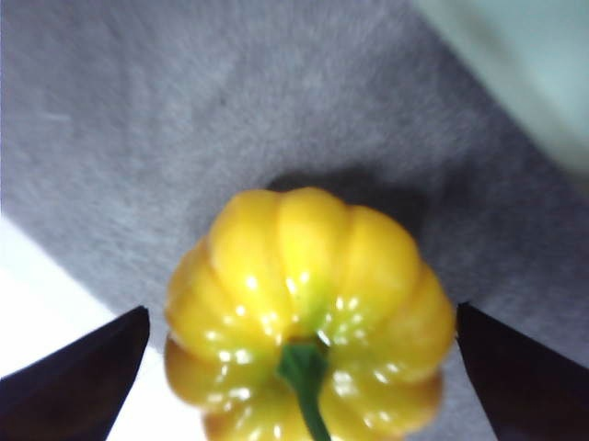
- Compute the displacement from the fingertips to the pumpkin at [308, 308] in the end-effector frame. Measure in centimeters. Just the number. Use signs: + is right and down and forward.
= (0.1, -1.9, -2.3)
